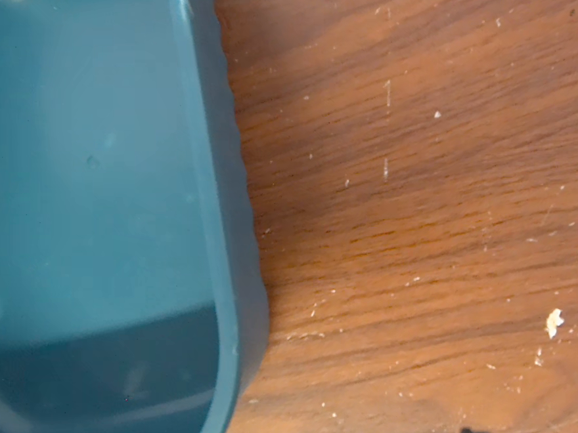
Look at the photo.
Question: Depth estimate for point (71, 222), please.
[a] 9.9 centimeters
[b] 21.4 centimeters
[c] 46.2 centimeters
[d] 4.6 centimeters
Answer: [b] 21.4 centimeters

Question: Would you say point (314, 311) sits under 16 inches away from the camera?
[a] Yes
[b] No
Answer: [a] Yes

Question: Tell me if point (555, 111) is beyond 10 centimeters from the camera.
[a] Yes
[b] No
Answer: [a] Yes

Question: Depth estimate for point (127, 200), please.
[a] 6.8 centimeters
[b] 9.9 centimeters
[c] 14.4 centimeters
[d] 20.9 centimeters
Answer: [d] 20.9 centimeters

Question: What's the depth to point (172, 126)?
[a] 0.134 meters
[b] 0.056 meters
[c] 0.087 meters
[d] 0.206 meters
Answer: [d] 0.206 meters

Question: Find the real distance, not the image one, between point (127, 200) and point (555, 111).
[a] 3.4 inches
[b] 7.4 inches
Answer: [b] 7.4 inches

